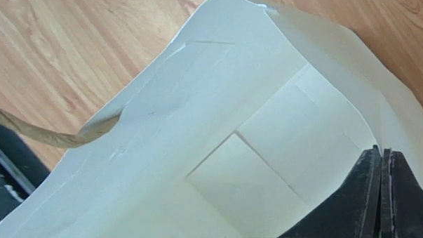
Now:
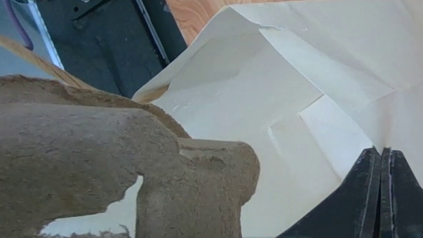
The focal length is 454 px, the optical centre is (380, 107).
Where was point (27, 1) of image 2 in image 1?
out of view
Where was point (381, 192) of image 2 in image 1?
on the gripper
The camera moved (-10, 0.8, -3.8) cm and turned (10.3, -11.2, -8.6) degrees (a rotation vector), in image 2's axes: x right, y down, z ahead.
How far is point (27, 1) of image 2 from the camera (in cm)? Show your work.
Match in image 1: out of view, so can't triangulate
Depth by eye: about 56.4 cm
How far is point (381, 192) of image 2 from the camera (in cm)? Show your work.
Match in image 1: it moves with the camera, so can't triangulate
Depth by eye: about 10.4 cm
